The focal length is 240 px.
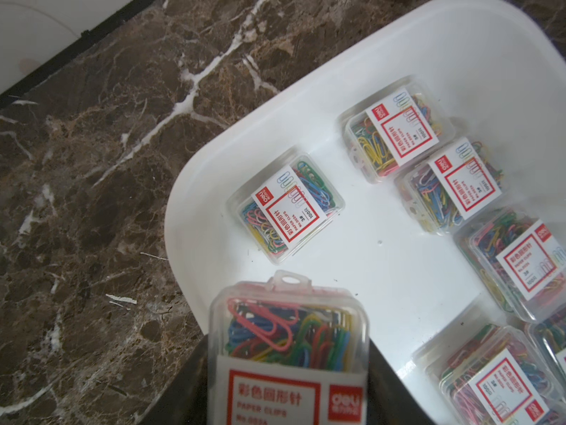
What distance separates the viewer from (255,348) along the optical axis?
0.246ft

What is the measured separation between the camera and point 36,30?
214mm

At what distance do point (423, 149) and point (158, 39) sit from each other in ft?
0.794

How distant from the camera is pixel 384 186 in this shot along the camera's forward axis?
0.195m

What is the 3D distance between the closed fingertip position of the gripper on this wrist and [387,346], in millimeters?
128

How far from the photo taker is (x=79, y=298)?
19.4 cm

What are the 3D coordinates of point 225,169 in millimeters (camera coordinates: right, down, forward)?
(-35, -25, 146)

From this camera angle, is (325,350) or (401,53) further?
(401,53)

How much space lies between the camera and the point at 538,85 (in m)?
0.147

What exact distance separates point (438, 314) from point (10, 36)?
420 mm

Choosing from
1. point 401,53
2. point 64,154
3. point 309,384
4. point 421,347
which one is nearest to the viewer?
point 309,384

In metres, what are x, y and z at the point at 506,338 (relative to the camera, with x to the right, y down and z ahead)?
(0.156, 0.082, 0.166)

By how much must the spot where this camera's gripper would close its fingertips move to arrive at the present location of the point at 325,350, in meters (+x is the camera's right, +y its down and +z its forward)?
(0.013, -0.010, -0.021)

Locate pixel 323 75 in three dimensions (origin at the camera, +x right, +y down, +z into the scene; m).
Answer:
(0.024, -0.074, 0.138)

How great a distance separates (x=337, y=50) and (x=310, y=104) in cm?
9.9

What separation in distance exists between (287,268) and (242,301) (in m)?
0.115

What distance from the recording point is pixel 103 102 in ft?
0.683

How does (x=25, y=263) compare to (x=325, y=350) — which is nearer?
(x=325, y=350)

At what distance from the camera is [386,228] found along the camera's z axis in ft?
0.627

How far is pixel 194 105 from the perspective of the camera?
0.208m

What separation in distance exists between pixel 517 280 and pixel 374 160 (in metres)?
0.126

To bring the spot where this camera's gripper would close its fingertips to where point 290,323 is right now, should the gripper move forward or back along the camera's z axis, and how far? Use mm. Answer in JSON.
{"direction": "back", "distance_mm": 19}

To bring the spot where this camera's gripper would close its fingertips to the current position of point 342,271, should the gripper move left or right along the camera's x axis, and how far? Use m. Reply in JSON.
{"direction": "right", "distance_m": 0.047}

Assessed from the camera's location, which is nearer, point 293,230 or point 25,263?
point 293,230

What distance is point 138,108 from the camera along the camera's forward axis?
20.8 cm

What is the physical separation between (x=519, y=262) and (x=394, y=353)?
0.108 m

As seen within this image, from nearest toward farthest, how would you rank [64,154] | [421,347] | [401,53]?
[401,53], [421,347], [64,154]
